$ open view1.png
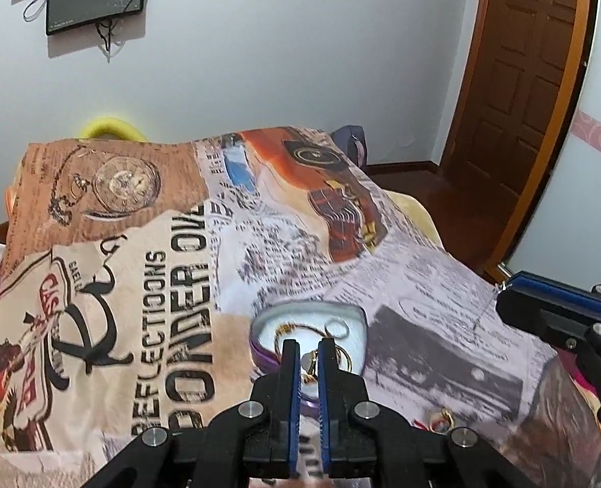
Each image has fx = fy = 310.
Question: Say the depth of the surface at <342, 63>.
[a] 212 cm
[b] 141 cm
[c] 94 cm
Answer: b

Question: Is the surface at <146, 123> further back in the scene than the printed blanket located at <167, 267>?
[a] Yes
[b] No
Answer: a

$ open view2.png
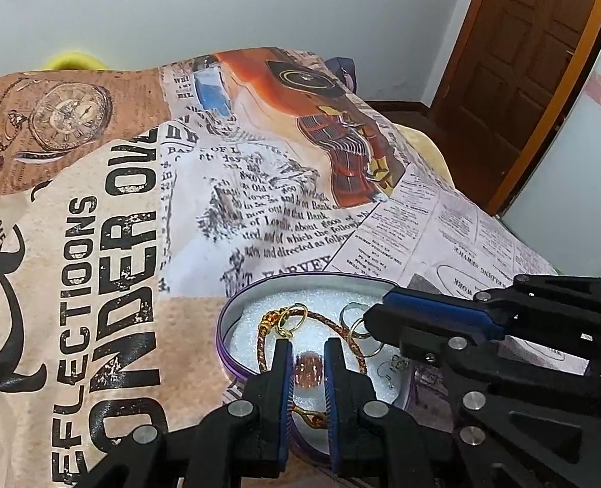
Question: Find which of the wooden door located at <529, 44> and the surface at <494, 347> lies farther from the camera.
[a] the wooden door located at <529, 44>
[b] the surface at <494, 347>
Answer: a

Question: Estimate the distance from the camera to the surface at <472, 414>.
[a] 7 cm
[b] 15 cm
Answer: a

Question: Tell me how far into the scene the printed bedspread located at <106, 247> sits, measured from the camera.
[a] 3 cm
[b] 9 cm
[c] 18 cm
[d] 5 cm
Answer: c

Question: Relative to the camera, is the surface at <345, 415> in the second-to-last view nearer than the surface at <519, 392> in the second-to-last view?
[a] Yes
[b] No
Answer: a

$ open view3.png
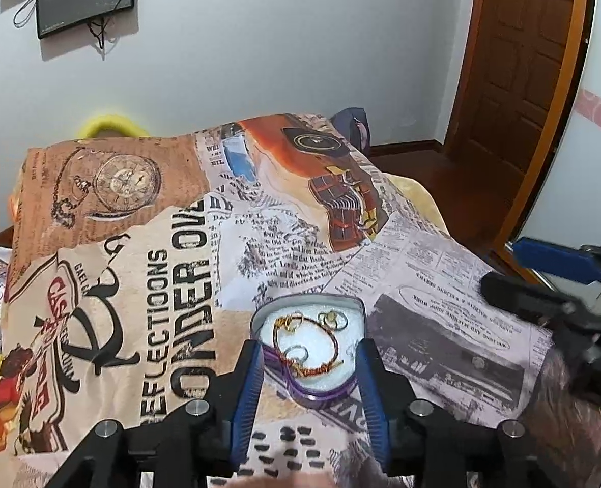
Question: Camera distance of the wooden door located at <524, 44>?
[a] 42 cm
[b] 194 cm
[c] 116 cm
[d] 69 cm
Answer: c

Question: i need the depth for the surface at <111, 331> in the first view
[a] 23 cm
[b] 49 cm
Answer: a

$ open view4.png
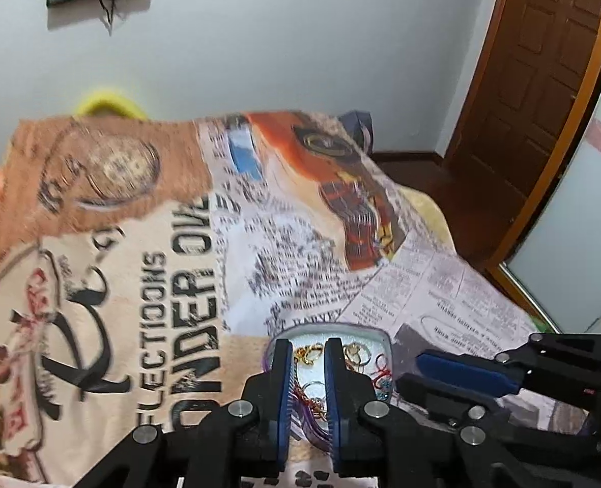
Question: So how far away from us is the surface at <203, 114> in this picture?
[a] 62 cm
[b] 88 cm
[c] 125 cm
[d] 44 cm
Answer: c

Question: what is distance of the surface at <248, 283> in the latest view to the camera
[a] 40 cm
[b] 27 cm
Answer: b

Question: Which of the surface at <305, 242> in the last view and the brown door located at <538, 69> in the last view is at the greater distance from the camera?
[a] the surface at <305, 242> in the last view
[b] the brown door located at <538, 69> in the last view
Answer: b

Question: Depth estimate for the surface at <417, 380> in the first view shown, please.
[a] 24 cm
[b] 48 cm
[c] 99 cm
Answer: a

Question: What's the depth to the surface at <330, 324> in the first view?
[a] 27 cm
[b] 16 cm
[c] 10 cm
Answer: a

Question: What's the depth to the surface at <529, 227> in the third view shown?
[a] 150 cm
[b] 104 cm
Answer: b

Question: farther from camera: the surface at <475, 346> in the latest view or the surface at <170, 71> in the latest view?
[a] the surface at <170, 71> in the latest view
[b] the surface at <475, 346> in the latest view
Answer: a

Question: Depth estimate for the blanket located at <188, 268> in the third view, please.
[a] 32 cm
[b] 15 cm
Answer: a

